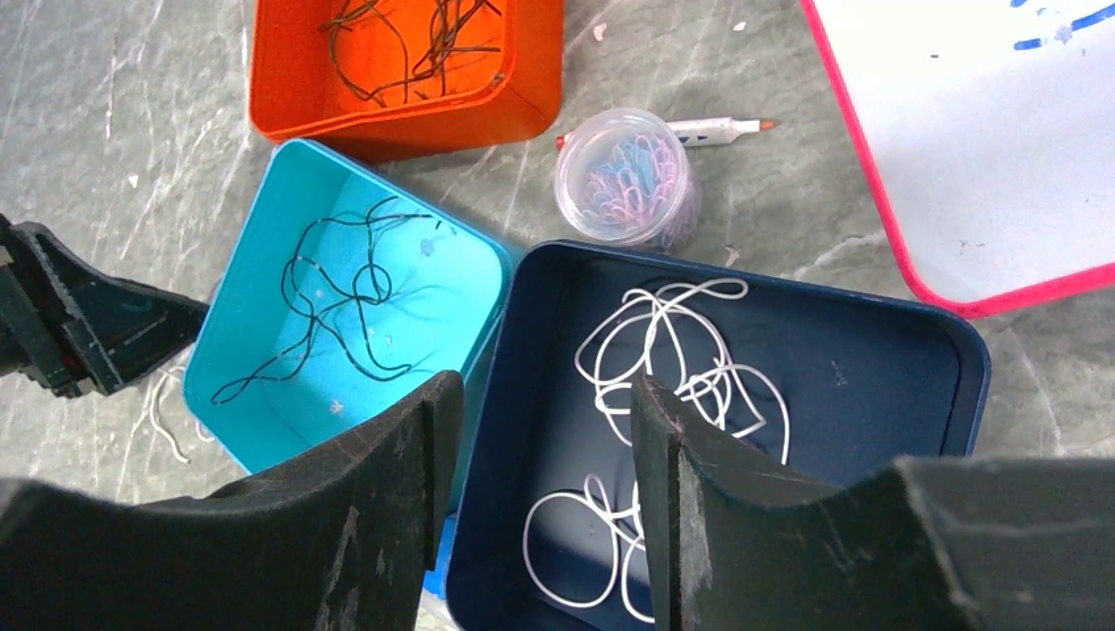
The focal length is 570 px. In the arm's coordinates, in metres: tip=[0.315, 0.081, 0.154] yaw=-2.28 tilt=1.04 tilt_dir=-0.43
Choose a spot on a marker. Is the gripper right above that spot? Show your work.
Marker: at (702, 132)
Going straight down, the gripper lands at: (681, 381)
Error right in the image: about 0.016 m
Error up in the image: about 0.120 m
Image right, in the arm's axes = (cos(yaw), sin(yaw)) = (cos(-2.28), sin(-2.28)) = (-0.651, -0.759)
Image up, in the arm's axes = (-sin(yaw), cos(yaw)) = (0.759, -0.651)
Move = error right * image right + error up * image up = 0.016 * (-0.651, -0.759) + 0.120 * (0.759, -0.651) = (0.081, -0.090) m
New position = tip + move = (0.315, 0.081) + (0.081, -0.090) = (0.396, -0.009) m
Distance to move = sqrt(0.081^2 + (-0.090)^2) = 0.121 m
Lined up (within 0.02 m)? 0.121 >= 0.02, so no
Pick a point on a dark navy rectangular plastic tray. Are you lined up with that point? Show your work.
Dark navy rectangular plastic tray: at (876, 364)
Going straight down, the gripper lands at: (681, 381)
Error right in the image: about 0.086 m
Error up in the image: about 0.008 m
Image right, in the arm's axes = (cos(yaw), sin(yaw)) = (cos(-2.28), sin(-2.28)) = (-0.651, -0.759)
Image up, in the arm's axes = (-sin(yaw), cos(yaw)) = (0.759, -0.651)
Move = error right * image right + error up * image up = 0.086 * (-0.651, -0.759) + 0.008 * (0.759, -0.651) = (-0.050, -0.070) m
New position = tip + move = (0.315, 0.081) + (-0.050, -0.070) = (0.265, 0.011) m
Distance to move = sqrt((-0.050)^2 + (-0.070)^2) = 0.086 m
Lined up (within 0.02 m)? 0.086 >= 0.02, so no
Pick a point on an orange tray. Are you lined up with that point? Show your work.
Orange tray: at (497, 108)
Going straight down, the gripper lands at: (681, 381)
Error right in the image: about -0.080 m
Error up in the image: about 0.137 m
Image right, in the arm's axes = (cos(yaw), sin(yaw)) = (cos(-2.28), sin(-2.28)) = (-0.651, -0.759)
Image up, in the arm's axes = (-sin(yaw), cos(yaw)) = (0.759, -0.651)
Move = error right * image right + error up * image up = -0.080 * (-0.651, -0.759) + 0.137 * (0.759, -0.651) = (0.156, -0.028) m
New position = tip + move = (0.315, 0.081) + (0.156, -0.028) = (0.471, 0.053) m
Distance to move = sqrt(0.156^2 + (-0.028)^2) = 0.158 m
Lined up (within 0.02 m)? 0.158 >= 0.02, so no
